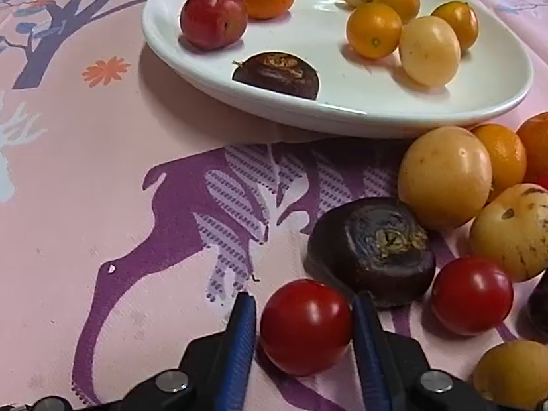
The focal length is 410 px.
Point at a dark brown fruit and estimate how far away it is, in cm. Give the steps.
Position in the image: (372, 242)
Opposite edges: (329, 211), (429, 286)
Apparent span = √((429 - 329)² + (286 - 211)²) = 125 px
Physical span ≈ 4.6 cm
Distance = focal length · physical span / apparent span = 410 · 4.6 / 125 = 15.1 cm
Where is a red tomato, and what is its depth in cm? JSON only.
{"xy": [305, 323], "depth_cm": 11.4}
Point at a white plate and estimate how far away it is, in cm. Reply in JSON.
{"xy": [372, 93], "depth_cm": 22.1}
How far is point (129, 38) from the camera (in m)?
0.259
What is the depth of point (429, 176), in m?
0.153
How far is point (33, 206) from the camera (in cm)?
16.0
